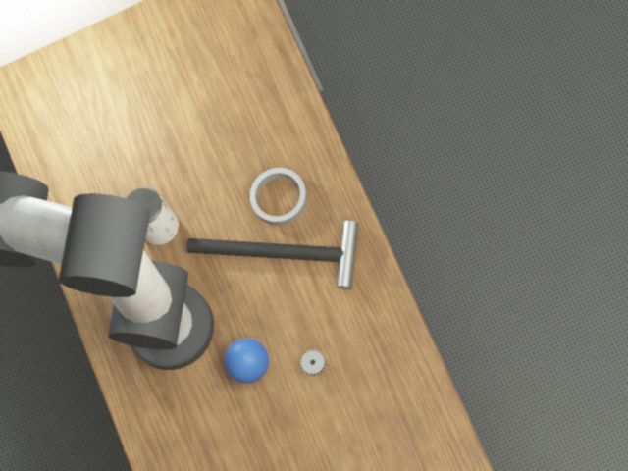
please estimate depth for the ball located at (246, 360)
In feet, please. Answer in a sentence.

That's 9.6 ft.

please estimate depth for the can located at (159, 217)
In feet, please. Answer in a sentence.

That's 9.8 ft.

please estimate depth for the gear located at (316, 366)
In feet, please. Answer in a sentence.

That's 9.7 ft.

please estimate depth for the point at (199, 152)
In feet, please. Answer in a sentence.

That's 10.3 ft.

